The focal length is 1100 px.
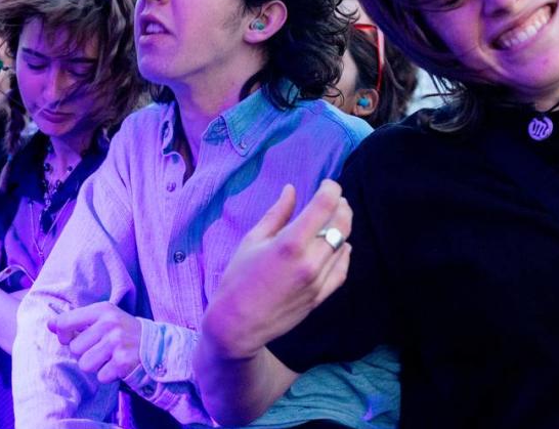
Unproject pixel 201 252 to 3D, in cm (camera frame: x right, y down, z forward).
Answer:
(-15, 7, 209)

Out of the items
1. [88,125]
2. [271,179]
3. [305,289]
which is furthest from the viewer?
[88,125]

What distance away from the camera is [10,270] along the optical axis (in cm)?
266

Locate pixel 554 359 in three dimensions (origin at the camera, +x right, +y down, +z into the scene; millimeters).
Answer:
(373, 197, 1479)

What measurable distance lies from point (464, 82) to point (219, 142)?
1.98 feet

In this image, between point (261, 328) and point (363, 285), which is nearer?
point (261, 328)

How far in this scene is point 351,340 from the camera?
166cm

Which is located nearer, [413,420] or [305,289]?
[305,289]

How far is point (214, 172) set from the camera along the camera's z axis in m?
2.10

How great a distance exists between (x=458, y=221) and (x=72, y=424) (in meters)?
0.90

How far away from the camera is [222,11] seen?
225 cm

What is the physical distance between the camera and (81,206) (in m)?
2.29

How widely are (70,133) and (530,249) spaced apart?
5.00 ft

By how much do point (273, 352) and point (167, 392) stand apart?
295mm

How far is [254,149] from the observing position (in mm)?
2116

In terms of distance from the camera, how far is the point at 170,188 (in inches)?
86.0

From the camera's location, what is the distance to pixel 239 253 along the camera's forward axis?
134 centimetres

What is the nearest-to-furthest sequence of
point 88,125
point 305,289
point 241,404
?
1. point 305,289
2. point 241,404
3. point 88,125

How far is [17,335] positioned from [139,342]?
52 cm

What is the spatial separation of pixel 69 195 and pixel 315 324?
1155 mm

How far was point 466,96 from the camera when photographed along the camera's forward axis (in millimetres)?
1747

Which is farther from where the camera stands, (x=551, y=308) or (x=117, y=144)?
(x=117, y=144)

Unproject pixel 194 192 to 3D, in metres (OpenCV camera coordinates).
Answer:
(-0.16, -0.04, 2.11)
